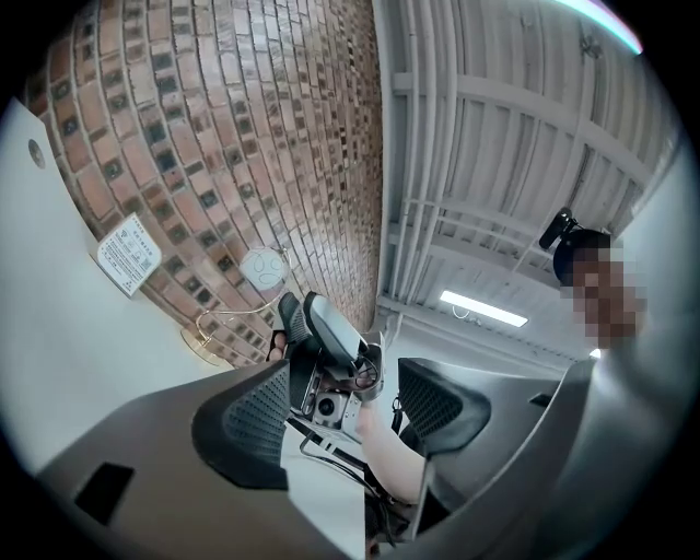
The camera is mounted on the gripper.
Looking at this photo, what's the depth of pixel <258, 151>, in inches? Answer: 16.2 in
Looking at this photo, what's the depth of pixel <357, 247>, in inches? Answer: 53.2 in
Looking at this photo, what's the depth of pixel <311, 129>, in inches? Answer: 21.0 in
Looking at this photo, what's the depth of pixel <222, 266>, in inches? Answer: 18.0 in
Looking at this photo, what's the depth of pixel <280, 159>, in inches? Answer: 19.3 in
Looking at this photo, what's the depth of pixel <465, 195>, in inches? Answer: 58.3 in
